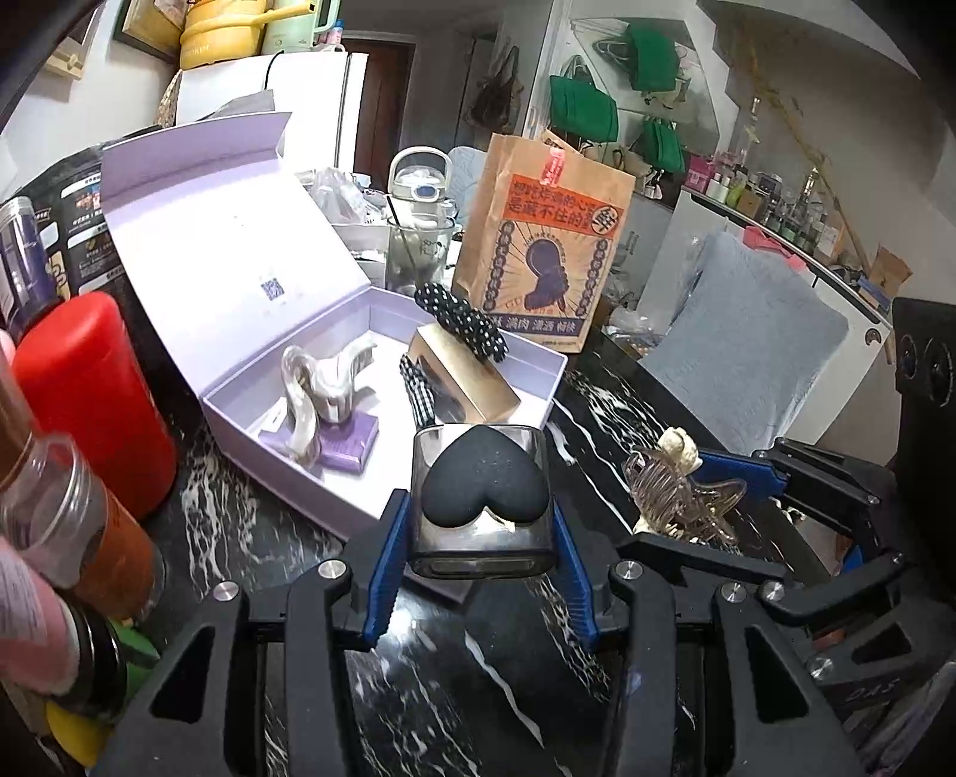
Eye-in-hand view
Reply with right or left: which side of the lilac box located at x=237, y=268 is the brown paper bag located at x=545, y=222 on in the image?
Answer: Right
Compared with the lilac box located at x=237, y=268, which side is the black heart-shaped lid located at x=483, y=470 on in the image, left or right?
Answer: Right
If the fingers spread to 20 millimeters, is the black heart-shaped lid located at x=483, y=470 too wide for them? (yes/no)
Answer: Yes
